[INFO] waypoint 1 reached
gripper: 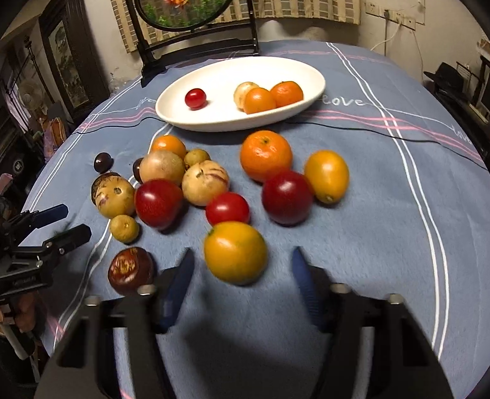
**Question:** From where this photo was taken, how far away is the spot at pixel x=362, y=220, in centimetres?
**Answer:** 13.4 centimeters

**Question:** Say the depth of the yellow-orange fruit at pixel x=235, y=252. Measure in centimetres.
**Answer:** 10.2 centimeters

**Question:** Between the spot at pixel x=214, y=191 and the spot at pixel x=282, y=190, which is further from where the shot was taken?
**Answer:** The spot at pixel x=214, y=191

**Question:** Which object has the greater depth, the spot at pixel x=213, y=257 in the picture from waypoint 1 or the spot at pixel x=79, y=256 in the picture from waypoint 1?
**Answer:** The spot at pixel x=79, y=256 in the picture from waypoint 1

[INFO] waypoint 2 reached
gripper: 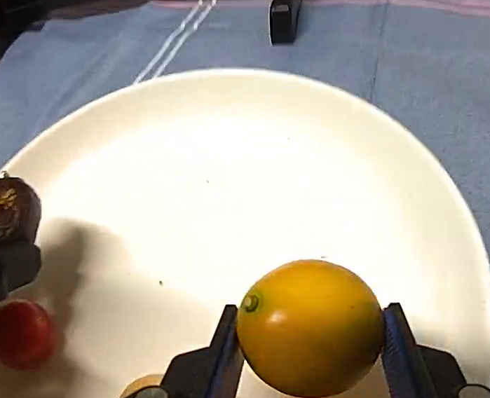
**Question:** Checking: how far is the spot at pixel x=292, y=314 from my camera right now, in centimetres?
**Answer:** 9.7 centimeters

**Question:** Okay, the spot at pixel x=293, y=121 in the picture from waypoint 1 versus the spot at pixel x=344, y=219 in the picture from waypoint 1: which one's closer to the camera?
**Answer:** The spot at pixel x=344, y=219 in the picture from waypoint 1

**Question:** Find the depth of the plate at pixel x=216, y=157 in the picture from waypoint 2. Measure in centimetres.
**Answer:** 22.2 centimeters

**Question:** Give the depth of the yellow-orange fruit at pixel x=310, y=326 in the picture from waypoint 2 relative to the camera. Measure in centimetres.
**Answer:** 9.6 centimeters

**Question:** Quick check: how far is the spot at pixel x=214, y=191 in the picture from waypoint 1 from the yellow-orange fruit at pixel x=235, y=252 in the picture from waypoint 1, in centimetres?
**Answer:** 5.9 centimeters

